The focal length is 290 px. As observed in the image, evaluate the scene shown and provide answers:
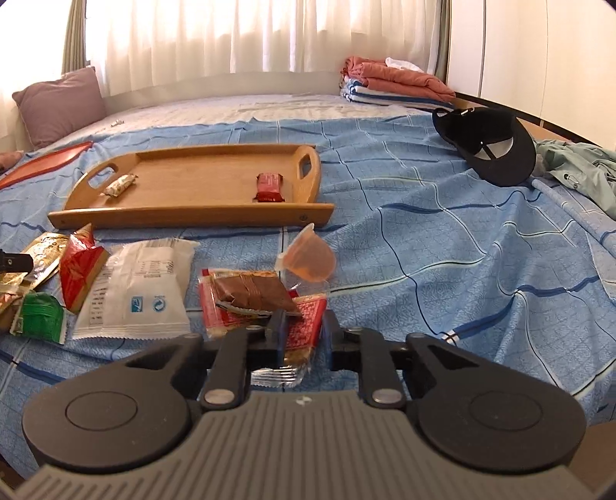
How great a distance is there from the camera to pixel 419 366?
0.072 m

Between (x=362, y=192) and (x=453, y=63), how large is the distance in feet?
4.694

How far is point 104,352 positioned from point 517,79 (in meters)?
1.354

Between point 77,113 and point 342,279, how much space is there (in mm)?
1756

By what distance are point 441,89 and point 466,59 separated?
9.34 inches

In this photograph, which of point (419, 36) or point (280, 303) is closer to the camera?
point (280, 303)

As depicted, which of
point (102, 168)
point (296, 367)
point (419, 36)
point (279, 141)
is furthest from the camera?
point (419, 36)

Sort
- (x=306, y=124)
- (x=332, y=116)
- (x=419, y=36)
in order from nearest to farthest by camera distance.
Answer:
(x=306, y=124)
(x=332, y=116)
(x=419, y=36)

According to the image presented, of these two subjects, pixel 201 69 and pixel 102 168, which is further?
pixel 201 69

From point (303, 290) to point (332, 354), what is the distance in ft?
0.385

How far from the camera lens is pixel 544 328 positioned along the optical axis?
163mm

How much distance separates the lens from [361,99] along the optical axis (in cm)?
120.3

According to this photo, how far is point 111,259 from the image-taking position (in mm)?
195

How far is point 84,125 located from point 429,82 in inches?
73.79

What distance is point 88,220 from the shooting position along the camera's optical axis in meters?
0.276

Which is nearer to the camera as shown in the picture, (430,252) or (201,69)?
(430,252)

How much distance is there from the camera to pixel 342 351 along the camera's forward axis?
8.8 cm

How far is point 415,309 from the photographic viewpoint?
191 mm

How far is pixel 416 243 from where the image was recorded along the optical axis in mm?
270

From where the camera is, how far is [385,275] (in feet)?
0.755

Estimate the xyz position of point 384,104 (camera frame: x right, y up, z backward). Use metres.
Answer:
(0.371, 0.663, -1.199)

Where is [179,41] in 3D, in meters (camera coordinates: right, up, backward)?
(-0.732, 1.190, -1.233)

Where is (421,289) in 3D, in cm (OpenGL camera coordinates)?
(9.0, -3.3, -21.0)
